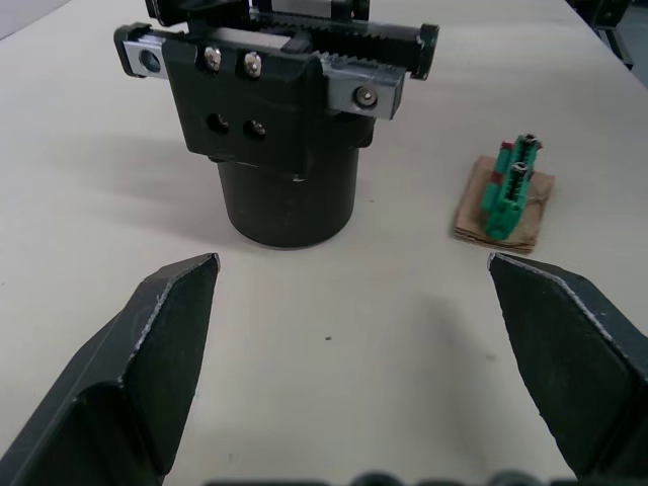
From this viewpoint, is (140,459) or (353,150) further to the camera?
(353,150)

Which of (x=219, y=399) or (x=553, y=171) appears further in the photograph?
(x=553, y=171)

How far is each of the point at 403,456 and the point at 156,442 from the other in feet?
0.177

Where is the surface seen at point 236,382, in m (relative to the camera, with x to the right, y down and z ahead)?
(-0.022, 0.036, 0.101)

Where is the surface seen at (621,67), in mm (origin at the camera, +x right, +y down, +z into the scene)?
(181, -106, 240)

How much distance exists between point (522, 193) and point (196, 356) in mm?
113

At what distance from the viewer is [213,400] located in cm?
9.7

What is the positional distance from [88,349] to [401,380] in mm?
72

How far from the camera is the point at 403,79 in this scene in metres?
0.093

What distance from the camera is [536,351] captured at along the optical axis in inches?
3.15

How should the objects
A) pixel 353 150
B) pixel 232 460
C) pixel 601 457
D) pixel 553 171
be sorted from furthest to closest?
pixel 553 171, pixel 353 150, pixel 232 460, pixel 601 457

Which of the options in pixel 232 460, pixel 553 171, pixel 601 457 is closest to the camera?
pixel 601 457

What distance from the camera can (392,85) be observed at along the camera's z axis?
9.0 cm

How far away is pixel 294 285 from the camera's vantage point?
12.4cm

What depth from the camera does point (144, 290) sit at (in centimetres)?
7.2

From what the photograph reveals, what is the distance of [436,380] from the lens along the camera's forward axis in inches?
3.99

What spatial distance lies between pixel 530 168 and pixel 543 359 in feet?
0.283

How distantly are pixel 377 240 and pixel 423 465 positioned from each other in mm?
71

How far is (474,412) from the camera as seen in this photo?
9.4 centimetres

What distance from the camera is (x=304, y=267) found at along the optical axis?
0.424 feet

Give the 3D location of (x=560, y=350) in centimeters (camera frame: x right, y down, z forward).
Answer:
(4.3, 2.0, 7.2)

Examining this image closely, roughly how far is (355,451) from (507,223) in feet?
0.282

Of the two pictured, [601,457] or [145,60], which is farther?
[145,60]
